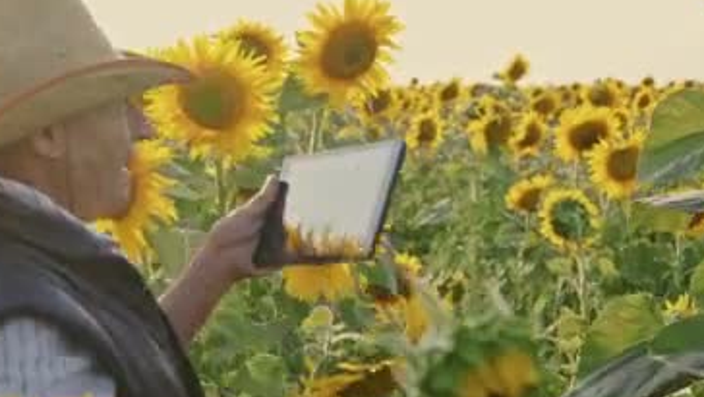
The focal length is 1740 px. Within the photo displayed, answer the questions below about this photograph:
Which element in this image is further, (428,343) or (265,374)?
(265,374)

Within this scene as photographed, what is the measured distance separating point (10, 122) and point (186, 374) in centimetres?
41

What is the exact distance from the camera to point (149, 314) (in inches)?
90.3

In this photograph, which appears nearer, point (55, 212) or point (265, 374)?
point (55, 212)

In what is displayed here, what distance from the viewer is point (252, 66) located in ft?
14.6

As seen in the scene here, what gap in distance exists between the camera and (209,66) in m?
4.36

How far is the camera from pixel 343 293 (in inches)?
152

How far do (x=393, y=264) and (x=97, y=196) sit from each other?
131 centimetres

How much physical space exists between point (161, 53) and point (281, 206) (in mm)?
1741

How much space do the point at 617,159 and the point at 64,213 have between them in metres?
4.24

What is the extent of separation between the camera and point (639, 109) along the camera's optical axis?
1095 centimetres

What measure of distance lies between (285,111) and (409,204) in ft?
14.9

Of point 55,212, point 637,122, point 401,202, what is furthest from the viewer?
point 637,122

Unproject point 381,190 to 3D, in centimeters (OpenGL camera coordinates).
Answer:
(4, 1, -237)

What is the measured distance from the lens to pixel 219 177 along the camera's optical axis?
4.29m

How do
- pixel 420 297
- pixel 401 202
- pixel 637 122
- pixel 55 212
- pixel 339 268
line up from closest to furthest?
pixel 420 297, pixel 55 212, pixel 339 268, pixel 401 202, pixel 637 122

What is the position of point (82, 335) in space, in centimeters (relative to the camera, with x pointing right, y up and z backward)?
(-32, -16, -204)

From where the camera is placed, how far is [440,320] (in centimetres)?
102

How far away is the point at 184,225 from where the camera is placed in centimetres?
463

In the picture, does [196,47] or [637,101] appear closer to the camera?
[196,47]

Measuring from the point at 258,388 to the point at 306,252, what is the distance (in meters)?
0.64

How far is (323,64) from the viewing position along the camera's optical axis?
5037 mm

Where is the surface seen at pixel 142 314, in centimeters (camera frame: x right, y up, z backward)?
(-27, -15, -228)
